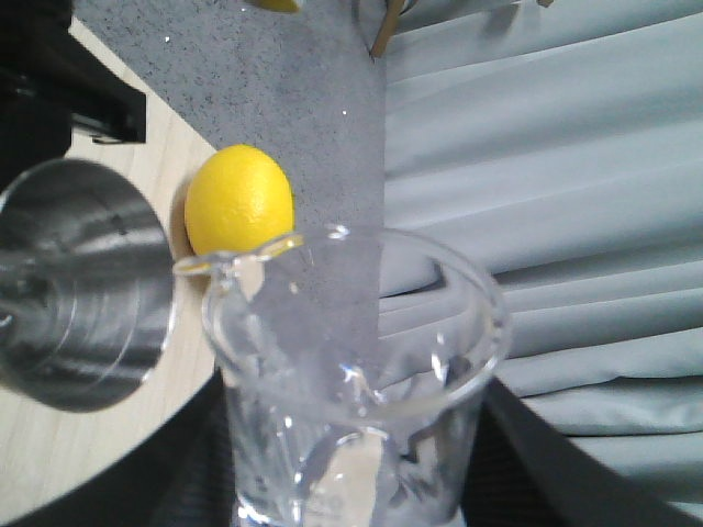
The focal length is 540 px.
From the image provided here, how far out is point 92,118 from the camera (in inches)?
7.13

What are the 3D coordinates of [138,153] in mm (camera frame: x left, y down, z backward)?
(124, -57, -310)

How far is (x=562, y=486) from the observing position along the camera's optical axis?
0.07m

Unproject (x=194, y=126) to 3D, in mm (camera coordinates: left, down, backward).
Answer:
(117, -92, -395)

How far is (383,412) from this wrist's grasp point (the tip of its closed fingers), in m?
0.06

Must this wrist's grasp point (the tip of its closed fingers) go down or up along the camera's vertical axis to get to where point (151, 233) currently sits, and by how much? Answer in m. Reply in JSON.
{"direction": "up", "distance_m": 0.036}

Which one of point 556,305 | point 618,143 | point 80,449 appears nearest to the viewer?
point 80,449

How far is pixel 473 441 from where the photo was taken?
9.9 centimetres

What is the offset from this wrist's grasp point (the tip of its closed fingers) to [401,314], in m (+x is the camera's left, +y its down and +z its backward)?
(-0.010, -0.018, -0.004)

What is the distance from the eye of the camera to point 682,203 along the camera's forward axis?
58.9 cm

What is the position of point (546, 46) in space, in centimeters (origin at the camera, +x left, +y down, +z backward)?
(-27.3, -29.4, -77.6)

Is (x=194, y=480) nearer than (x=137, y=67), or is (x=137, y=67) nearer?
(x=194, y=480)

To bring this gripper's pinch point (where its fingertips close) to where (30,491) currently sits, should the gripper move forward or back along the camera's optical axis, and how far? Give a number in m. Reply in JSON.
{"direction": "forward", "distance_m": 0.104}

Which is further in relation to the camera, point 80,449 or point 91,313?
point 80,449

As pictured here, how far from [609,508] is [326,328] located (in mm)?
55

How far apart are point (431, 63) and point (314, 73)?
12.23 inches

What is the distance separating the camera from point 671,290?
542mm

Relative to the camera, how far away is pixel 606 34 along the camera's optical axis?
0.74 m

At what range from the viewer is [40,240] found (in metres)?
0.11

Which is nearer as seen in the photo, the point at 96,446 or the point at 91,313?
the point at 91,313

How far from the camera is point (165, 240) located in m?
0.13

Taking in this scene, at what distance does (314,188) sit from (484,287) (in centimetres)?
44.9

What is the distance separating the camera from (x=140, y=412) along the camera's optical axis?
0.28 metres

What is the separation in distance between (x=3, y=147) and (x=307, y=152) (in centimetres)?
44.6

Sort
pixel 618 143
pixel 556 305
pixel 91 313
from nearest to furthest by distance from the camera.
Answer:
1. pixel 91 313
2. pixel 556 305
3. pixel 618 143
